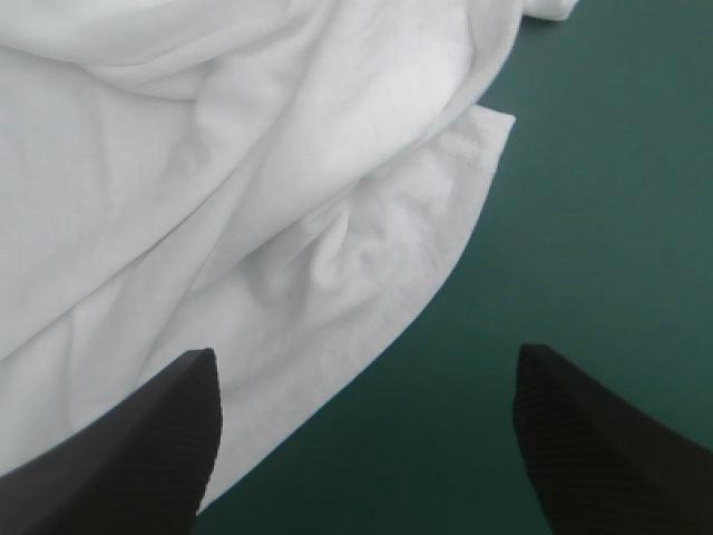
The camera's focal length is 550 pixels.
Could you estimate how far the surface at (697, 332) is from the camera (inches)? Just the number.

8.1

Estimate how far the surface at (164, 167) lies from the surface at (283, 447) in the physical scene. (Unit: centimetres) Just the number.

11.5

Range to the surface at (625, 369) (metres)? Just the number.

0.207

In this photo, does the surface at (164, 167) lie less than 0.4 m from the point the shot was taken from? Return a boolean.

true

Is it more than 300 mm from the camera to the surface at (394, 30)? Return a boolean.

false

